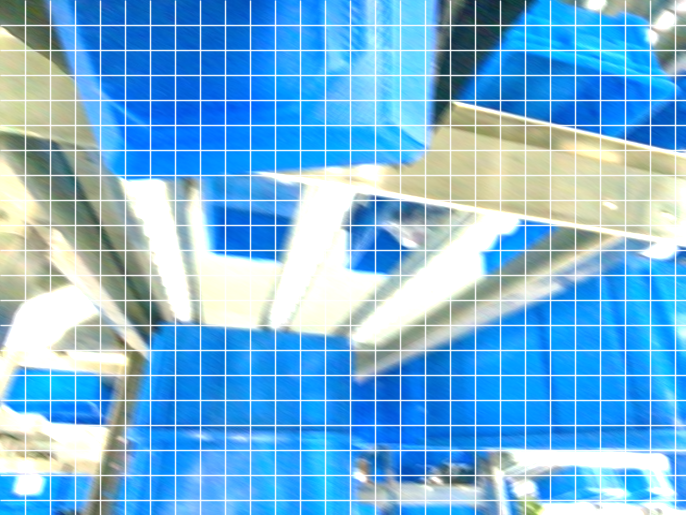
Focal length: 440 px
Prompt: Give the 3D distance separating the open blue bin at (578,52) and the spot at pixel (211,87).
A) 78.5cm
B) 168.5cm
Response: A

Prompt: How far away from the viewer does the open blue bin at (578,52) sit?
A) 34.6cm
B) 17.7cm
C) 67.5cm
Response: C

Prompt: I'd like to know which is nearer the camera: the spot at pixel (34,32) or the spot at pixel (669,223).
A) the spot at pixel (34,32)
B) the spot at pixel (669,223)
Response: A

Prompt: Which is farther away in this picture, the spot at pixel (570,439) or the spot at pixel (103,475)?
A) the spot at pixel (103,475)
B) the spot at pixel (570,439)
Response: A

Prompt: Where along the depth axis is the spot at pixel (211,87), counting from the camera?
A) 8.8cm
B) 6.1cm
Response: B

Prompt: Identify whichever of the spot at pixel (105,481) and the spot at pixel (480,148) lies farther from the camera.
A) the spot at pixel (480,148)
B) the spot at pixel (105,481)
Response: B

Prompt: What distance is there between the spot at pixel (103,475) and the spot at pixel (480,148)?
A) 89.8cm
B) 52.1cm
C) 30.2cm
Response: A

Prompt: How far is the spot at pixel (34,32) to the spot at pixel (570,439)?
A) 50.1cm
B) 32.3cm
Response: A

